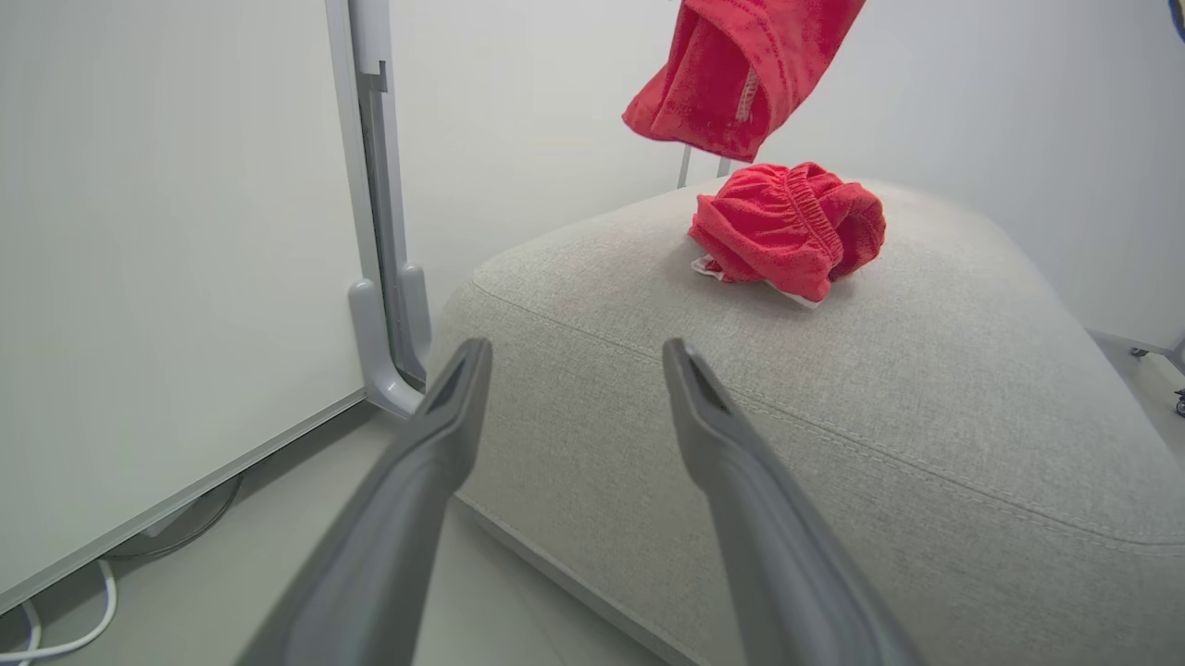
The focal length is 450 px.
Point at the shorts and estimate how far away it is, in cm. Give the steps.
Location: (788, 226)
Edge pixels: (698, 204), (879, 250)
Apparent size = sqrt((879 - 698)**2 + (250 - 204)**2) = 187 px
True size ~ 13.6 cm
Depth = focal length * true size / apparent size = 450 * 13.6 / 187 = 32.7 cm
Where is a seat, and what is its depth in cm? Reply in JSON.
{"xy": [832, 398], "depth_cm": 26.8}
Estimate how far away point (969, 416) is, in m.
0.250
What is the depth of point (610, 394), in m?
0.315
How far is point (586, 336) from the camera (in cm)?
33.5
